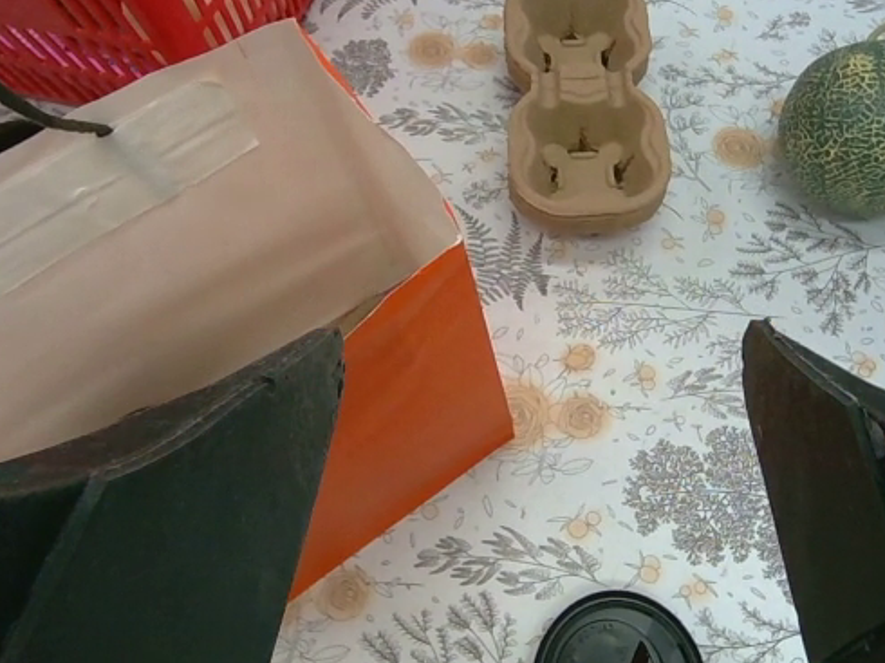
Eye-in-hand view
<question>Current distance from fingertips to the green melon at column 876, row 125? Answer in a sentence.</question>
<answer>Measured from the fingertips, the green melon at column 876, row 125 is 35cm away.</answer>
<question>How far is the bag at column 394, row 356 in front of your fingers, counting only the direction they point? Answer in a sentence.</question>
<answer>The approach depth from the fingertips to the bag at column 394, row 356 is about 4cm.</answer>
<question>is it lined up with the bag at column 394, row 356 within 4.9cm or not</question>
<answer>no</answer>
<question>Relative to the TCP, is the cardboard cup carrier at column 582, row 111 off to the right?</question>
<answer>yes</answer>
